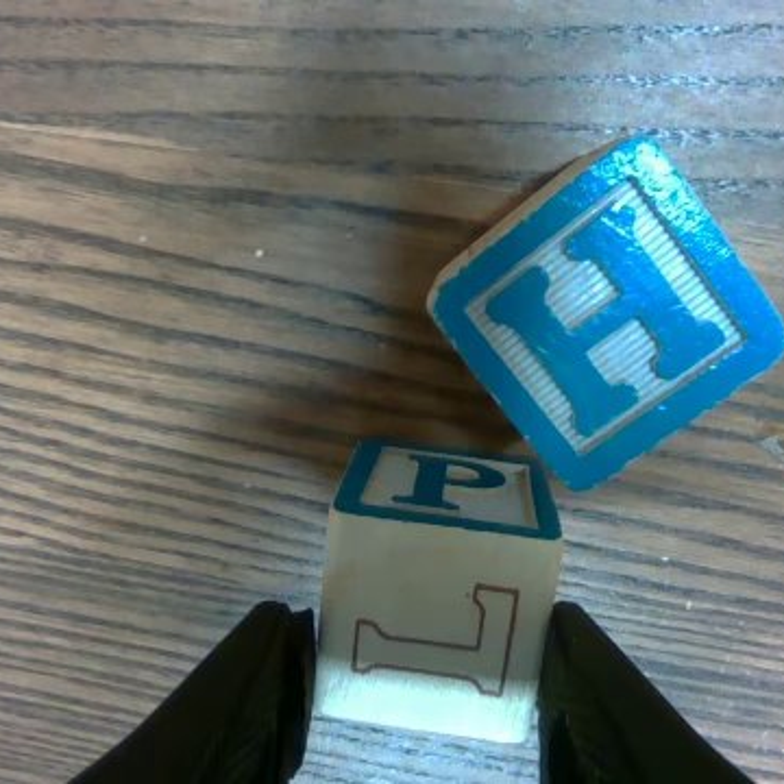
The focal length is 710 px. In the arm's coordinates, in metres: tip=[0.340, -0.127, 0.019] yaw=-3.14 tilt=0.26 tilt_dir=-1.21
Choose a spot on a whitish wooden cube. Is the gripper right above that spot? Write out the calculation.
Whitish wooden cube: at (445, 536)
Spot straight below the gripper: (394, 643)
Gap right in the picture ≈ 0.006 m
Gap up in the picture ≈ 0.017 m
Picture right, in the arm's axes = (cos(yaw), sin(yaw)) = (cos(-3.14), sin(-3.14)) = (-1.000, -0.002)
Picture up, in the arm's axes = (-sin(yaw), cos(yaw)) = (0.002, -1.000)
Move = gap right × picture right + gap up × picture up = 0.006 × (-1.000, -0.002) + 0.017 × (0.002, -1.000) = (-0.006, -0.017) m
Goal = tip + move = (0.340, -0.127) + (-0.006, -0.017) = (0.334, -0.144) m
Distance to move = √((-0.006)² + (-0.017)²) = 0.018 m
Lined up (within 0.02 m)? 0.018 < 0.02, so yes
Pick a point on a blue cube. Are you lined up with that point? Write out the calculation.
Blue cube: at (608, 319)
Spot straight below the gripper: (394, 643)
Gap right in the picture ≈ 0.024 m
Gap up in the picture ≈ 0.045 m
Picture right, in the arm's axes = (cos(yaw), sin(yaw)) = (cos(-3.14), sin(-3.14)) = (-1.000, -0.002)
Picture up, in the arm's axes = (-sin(yaw), cos(yaw)) = (0.002, -1.000)
Move = gap right × picture right + gap up × picture up = 0.024 × (-1.000, -0.002) + 0.045 × (0.002, -1.000) = (-0.024, -0.045) m
Goal = tip + move = (0.340, -0.127) + (-0.024, -0.045) = (0.316, -0.172) m
Distance to move = √((-0.024)² + (-0.045)²) = 0.051 m
Lined up (within 0.02 m)? 0.051 ≥ 0.02, so no
